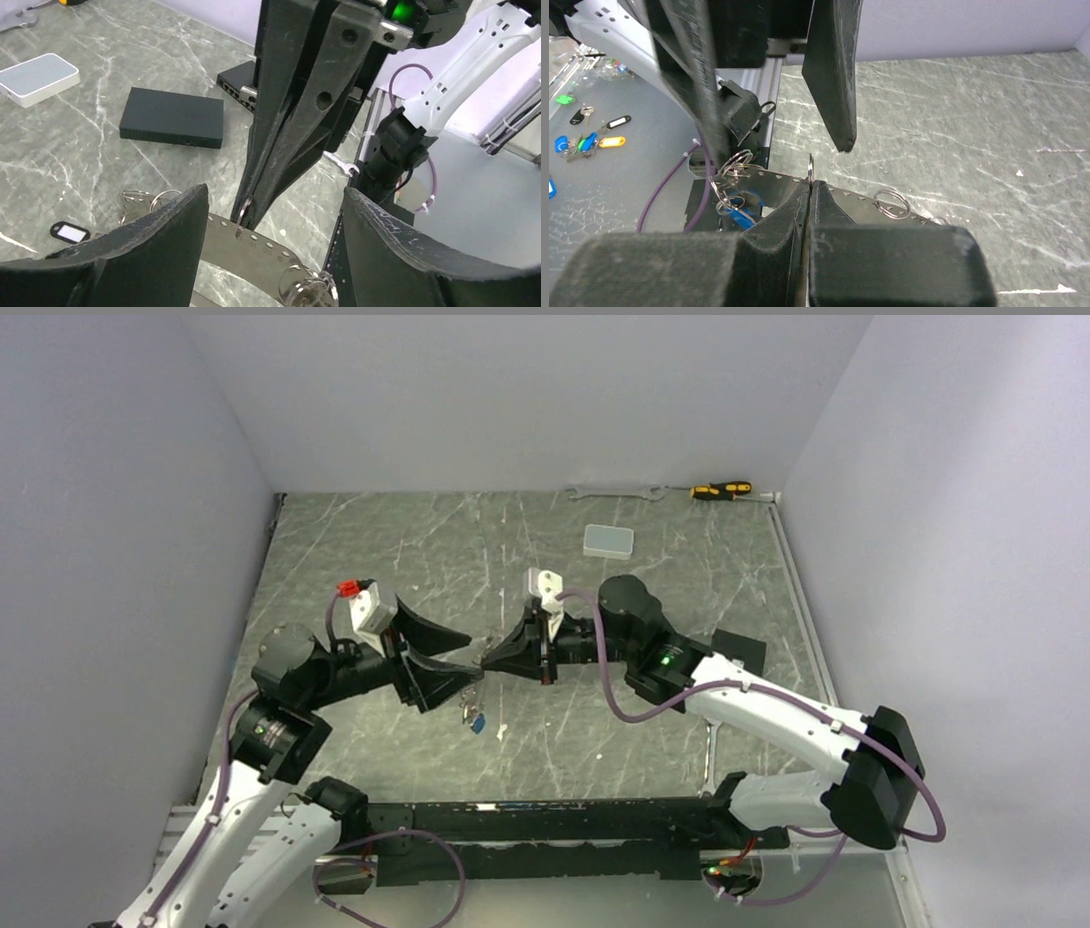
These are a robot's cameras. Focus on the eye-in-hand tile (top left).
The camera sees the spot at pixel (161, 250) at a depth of 9.5 cm.
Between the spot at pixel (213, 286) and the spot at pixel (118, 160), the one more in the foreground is the spot at pixel (213, 286).
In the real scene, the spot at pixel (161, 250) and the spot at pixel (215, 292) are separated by 36.6 cm, point to point.
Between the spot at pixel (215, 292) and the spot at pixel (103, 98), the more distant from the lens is the spot at pixel (103, 98).
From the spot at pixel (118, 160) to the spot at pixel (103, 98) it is 14.0 cm.
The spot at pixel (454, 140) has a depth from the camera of 77.2 cm.
